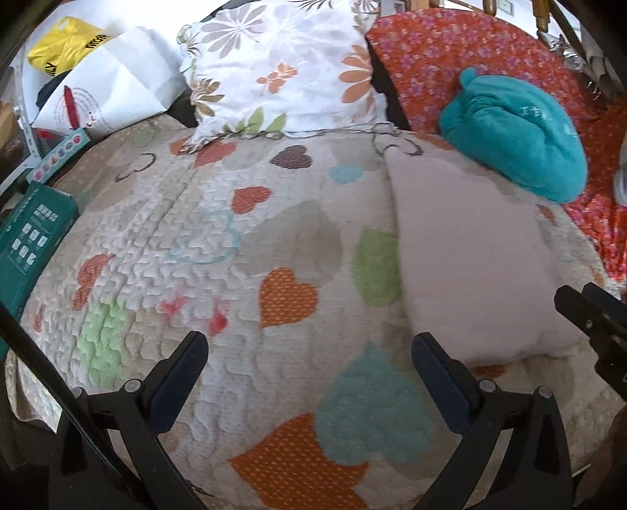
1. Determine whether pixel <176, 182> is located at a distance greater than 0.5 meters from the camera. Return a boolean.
false
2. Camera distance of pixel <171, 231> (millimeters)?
roughly 278 millimeters
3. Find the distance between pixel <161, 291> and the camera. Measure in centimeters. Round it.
roughly 21 centimeters
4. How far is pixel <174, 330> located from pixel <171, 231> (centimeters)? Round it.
roughly 15 centimeters
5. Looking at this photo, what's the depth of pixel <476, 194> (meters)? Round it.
roughly 0.25 meters
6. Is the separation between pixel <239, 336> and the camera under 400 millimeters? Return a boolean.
true
